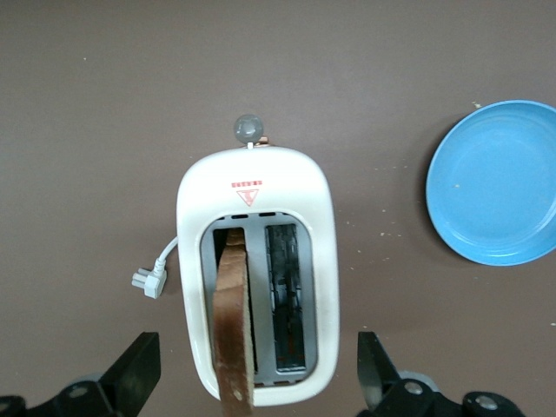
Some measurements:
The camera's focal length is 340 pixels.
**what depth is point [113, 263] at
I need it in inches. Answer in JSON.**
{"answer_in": 17.0}

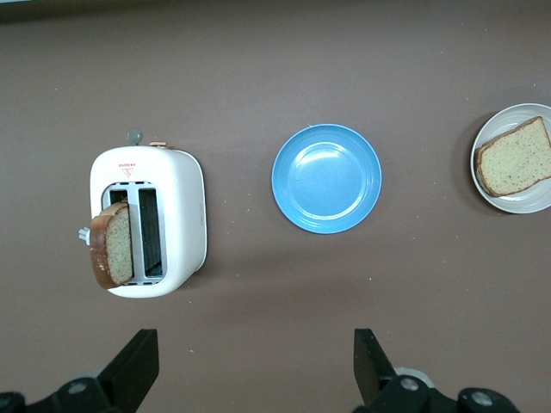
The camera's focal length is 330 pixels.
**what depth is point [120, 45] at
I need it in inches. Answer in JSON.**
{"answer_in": 23.8}

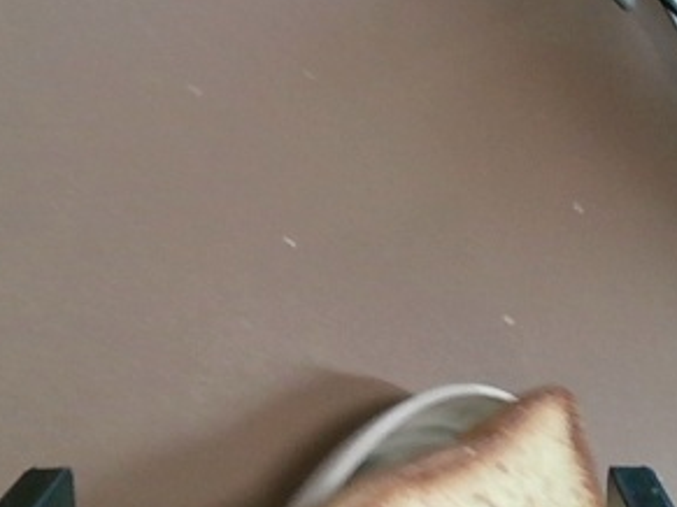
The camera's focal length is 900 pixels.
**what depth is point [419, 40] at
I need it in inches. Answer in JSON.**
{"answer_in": 12.7}

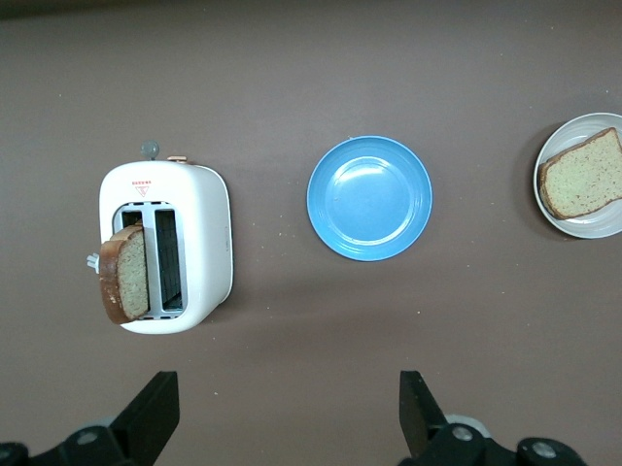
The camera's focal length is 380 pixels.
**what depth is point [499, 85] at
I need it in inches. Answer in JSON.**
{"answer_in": 23.6}

